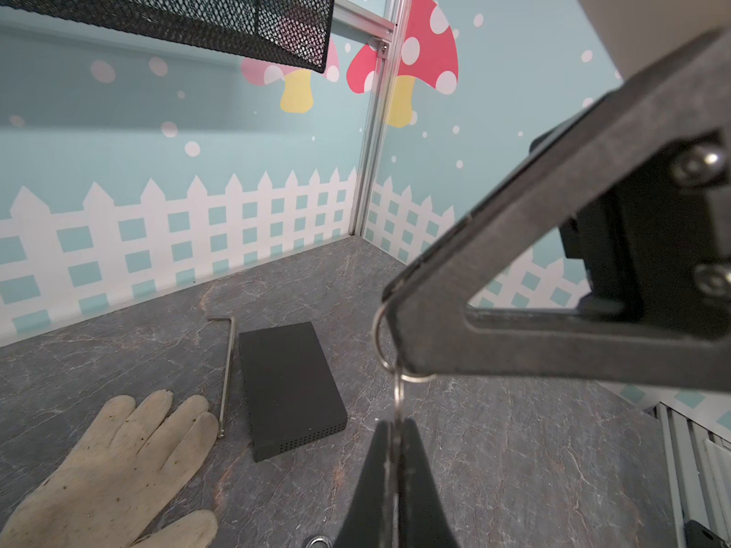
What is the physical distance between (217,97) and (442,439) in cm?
55.7

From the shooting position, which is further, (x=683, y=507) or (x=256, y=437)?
(x=683, y=507)

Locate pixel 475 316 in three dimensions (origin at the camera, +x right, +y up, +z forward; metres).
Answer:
(0.024, -0.008, 0.063)

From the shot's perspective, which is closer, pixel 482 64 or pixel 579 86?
pixel 579 86

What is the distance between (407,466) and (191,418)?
0.36 meters

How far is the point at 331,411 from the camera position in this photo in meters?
0.36

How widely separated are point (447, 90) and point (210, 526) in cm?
70.5

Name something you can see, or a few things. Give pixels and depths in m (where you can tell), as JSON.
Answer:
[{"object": "key ring", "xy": [376, 332]}, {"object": "flat black box", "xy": [288, 384], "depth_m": 0.384}, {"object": "bent metal rod", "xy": [227, 369], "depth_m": 0.411}, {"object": "silver key", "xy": [398, 394]}]

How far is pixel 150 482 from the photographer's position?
304 millimetres

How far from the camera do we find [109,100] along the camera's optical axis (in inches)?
15.72

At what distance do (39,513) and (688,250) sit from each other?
16.73 inches

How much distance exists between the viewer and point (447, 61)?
23.11 inches

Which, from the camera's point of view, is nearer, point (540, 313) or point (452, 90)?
point (540, 313)

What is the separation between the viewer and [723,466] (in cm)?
41.2

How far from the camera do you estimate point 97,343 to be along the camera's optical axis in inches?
16.49

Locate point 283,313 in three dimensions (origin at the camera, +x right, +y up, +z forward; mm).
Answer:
(-130, -60, 520)

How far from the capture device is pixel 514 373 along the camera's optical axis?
6.0 centimetres

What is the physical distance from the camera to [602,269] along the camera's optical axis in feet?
0.26
